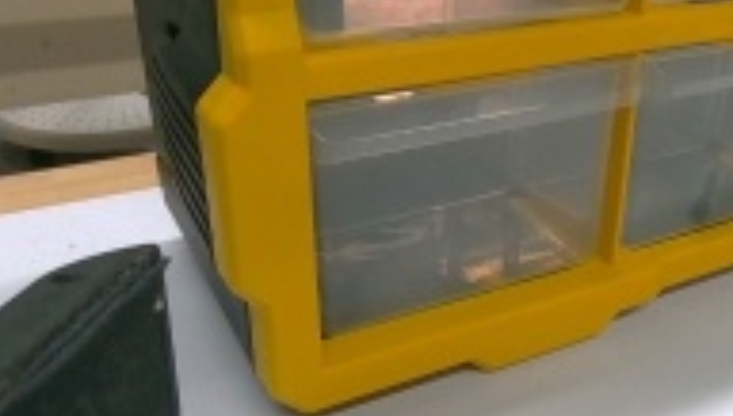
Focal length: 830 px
i need the depth for pixel (x=605, y=200)
Options: 30 centimeters | 20 centimeters
=> 30 centimeters
Pixel (x=467, y=89) is how far from pixel (x=349, y=127)?
Options: 1 centimeter | 6 centimeters | 2 centimeters | 4 centimeters
=> 4 centimeters
Which is closer to the camera if you compare pixel (x=624, y=127) and pixel (x=349, y=127)?
Options: pixel (x=349, y=127) | pixel (x=624, y=127)
=> pixel (x=349, y=127)
How far off is pixel (x=368, y=120) from whoever took this picture?
Options: 45 centimeters | 23 centimeters
=> 23 centimeters
